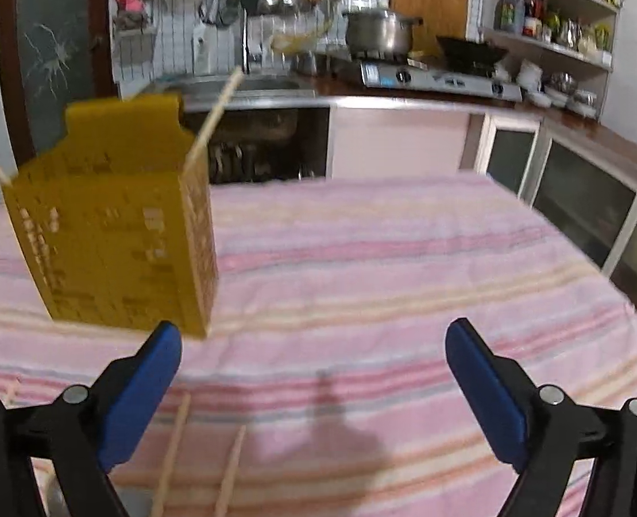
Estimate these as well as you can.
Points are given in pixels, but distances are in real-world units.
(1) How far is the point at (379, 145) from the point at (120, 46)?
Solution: 114.6 centimetres.
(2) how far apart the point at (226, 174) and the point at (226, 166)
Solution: 3.3 centimetres.
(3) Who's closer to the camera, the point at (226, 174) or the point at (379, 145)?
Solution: The point at (379, 145).
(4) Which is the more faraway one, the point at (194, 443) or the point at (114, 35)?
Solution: The point at (114, 35).
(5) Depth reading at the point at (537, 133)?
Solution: 118.4 centimetres.
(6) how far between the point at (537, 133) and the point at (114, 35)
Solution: 180.4 centimetres.
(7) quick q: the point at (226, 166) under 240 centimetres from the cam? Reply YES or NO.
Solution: YES.
